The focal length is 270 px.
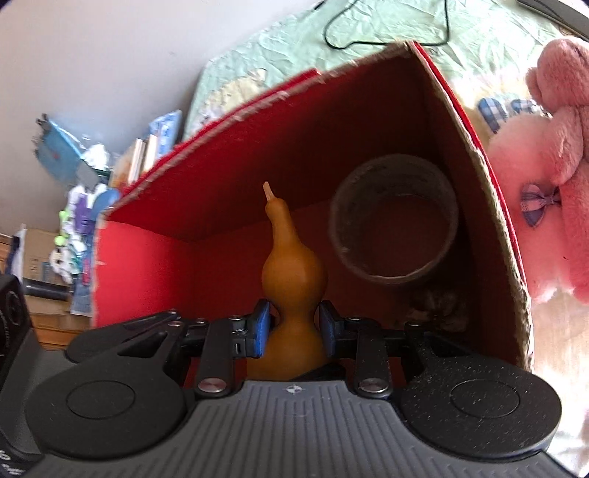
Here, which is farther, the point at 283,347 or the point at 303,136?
the point at 303,136

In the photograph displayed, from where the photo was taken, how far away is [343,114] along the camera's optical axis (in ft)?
0.422

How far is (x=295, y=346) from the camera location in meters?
0.108

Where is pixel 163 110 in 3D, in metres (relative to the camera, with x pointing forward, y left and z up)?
(0.520, 0.297, 0.287)

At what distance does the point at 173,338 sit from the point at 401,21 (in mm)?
355

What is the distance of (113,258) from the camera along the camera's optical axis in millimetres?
214

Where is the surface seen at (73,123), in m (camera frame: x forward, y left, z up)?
(0.472, 0.555, 0.285)

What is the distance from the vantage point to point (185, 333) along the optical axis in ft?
0.267

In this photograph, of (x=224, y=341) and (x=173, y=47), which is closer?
(x=224, y=341)

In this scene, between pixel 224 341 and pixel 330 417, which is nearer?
pixel 330 417

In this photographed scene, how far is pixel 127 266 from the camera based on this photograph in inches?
8.85

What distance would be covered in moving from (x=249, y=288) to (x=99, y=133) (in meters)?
0.628

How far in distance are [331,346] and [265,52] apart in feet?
1.314

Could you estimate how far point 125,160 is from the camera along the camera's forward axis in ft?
1.498

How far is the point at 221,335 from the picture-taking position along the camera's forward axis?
3.06 inches

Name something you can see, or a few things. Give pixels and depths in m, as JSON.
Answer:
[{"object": "tape roll", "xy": [394, 221], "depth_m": 0.176}, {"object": "gourd", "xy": [293, 272], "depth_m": 0.116}]

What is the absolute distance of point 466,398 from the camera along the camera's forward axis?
0.148 ft

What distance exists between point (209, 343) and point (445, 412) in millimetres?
65
